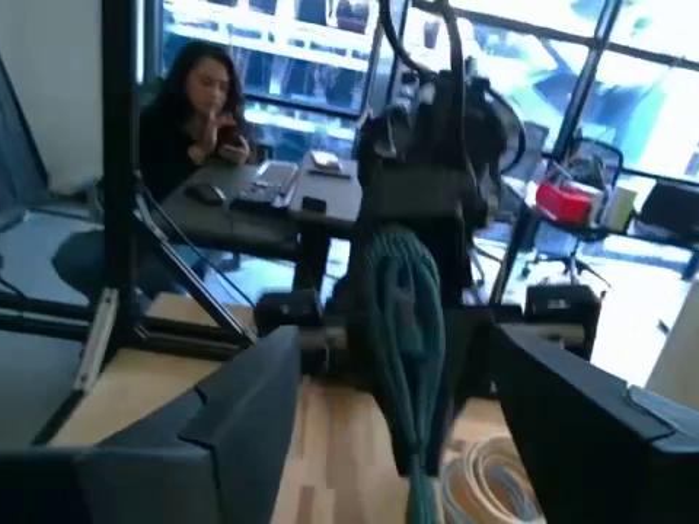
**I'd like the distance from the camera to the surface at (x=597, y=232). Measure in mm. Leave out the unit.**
2398

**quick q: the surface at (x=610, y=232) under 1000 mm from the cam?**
no

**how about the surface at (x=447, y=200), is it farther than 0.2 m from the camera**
yes

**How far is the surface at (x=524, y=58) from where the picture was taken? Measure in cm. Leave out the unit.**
350.2

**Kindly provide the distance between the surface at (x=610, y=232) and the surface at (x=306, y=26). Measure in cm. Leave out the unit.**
253.7

